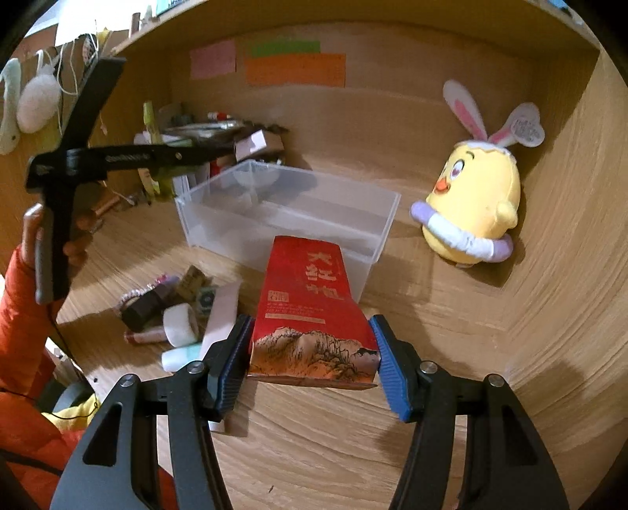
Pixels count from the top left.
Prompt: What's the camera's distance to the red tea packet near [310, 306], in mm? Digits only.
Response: 113

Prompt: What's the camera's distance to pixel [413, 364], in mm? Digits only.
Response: 77

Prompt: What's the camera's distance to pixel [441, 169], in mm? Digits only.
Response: 354

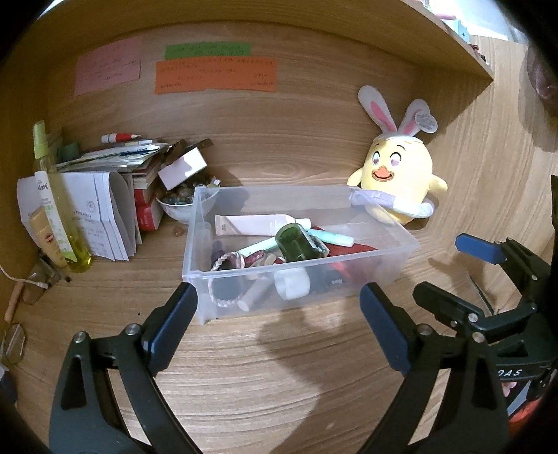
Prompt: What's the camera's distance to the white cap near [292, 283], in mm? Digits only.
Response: 191

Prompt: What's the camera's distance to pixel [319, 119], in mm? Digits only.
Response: 368

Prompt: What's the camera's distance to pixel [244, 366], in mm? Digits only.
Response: 164

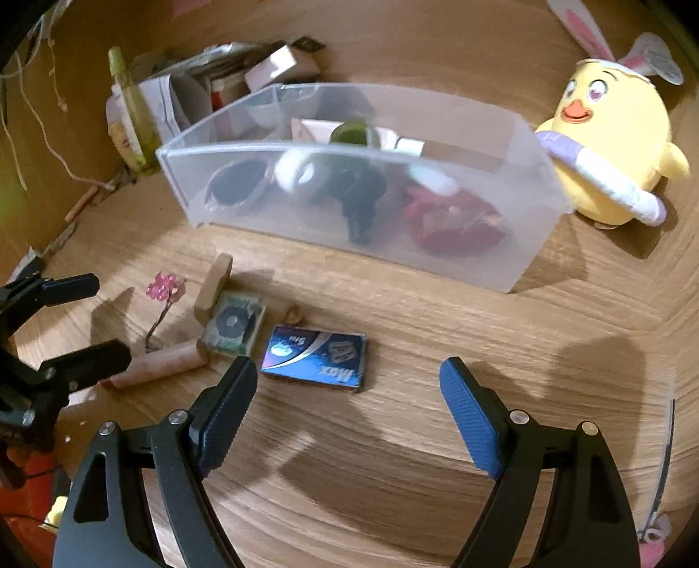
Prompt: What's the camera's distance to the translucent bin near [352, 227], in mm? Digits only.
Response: 156

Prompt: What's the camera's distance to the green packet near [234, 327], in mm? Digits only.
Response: 132

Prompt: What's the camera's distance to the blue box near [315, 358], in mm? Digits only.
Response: 126

